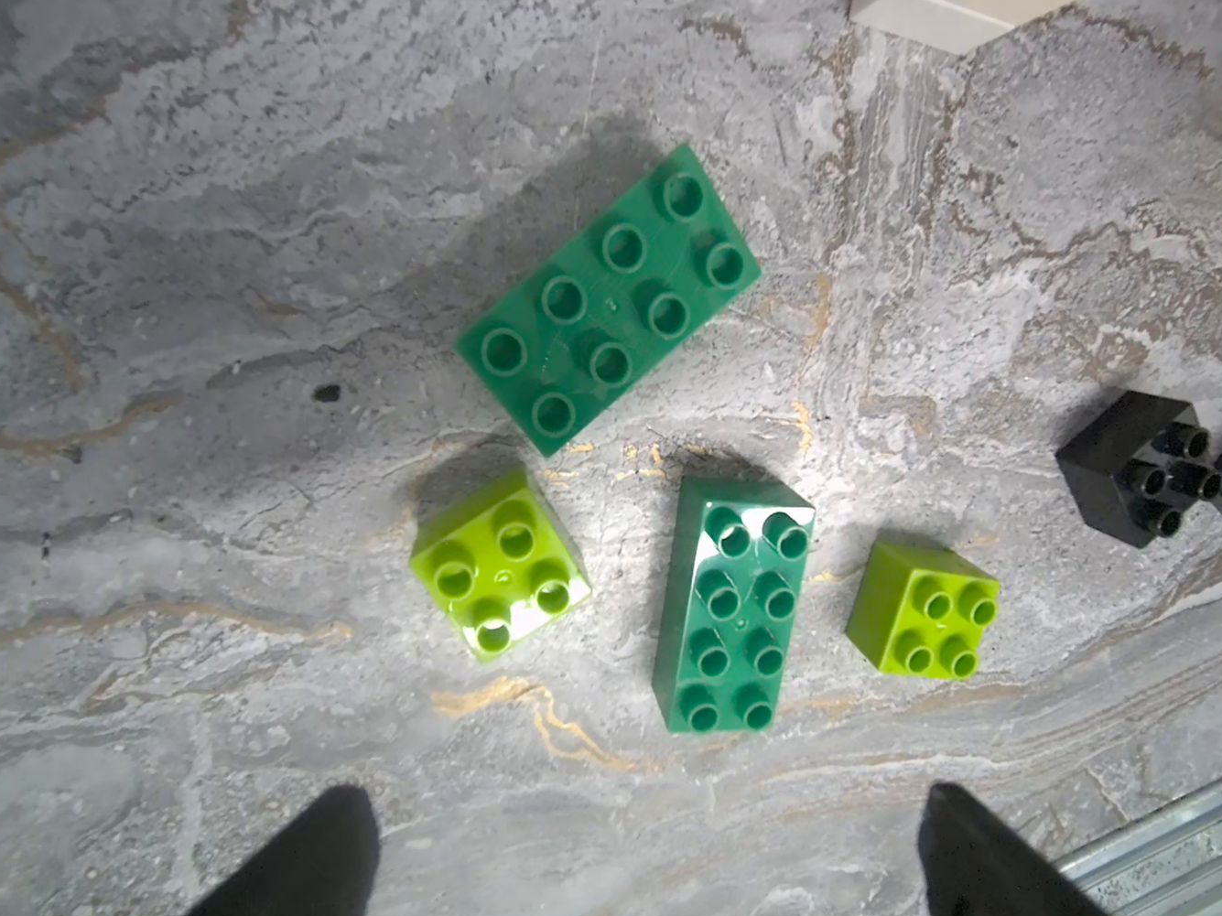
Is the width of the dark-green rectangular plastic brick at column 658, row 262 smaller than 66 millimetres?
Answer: Yes
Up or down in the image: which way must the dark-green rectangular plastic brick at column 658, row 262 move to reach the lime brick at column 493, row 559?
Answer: Down
